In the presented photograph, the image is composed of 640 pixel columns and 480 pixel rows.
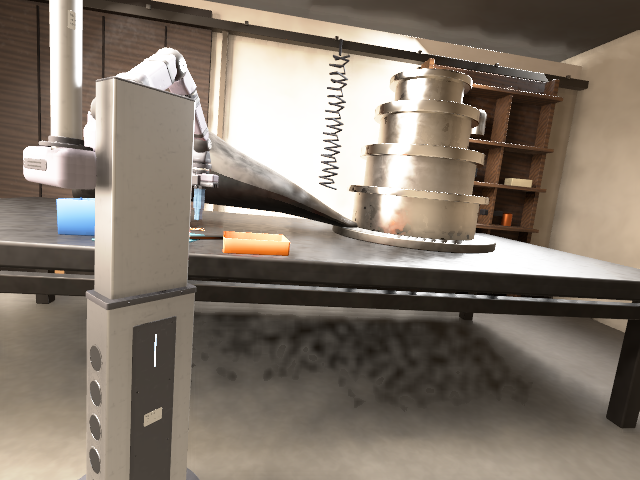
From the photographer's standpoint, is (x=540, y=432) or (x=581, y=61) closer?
(x=540, y=432)

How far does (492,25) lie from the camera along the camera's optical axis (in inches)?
139.90

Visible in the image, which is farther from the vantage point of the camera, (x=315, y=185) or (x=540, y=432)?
(x=315, y=185)

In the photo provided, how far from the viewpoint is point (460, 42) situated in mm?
4001

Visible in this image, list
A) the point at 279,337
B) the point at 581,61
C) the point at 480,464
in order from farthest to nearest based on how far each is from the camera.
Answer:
the point at 581,61
the point at 279,337
the point at 480,464

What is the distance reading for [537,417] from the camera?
1.816 m

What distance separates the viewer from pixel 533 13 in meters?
3.264

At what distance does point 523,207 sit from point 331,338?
277.6cm

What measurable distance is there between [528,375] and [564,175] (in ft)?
9.302

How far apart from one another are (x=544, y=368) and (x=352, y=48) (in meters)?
3.129

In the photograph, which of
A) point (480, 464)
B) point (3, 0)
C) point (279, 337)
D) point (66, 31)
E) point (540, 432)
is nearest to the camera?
point (66, 31)

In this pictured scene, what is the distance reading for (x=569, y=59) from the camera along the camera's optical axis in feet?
13.567

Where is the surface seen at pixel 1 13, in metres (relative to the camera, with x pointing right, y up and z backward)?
(-2.698, 1.919, -3.030)

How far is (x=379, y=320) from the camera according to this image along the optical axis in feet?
9.819

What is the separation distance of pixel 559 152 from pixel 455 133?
2.918 metres

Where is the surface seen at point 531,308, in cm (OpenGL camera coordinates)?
(82.0, -26.6, -138.6)

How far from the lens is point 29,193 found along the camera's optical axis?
3.273m

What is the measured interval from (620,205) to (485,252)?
2.517 meters

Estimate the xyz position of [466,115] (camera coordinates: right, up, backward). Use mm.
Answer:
(792, 673, -1933)

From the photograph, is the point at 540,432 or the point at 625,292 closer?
the point at 625,292

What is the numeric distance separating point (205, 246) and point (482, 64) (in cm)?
359.4

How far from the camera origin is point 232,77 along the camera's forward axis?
3.438 metres

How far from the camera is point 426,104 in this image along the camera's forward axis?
1900 millimetres
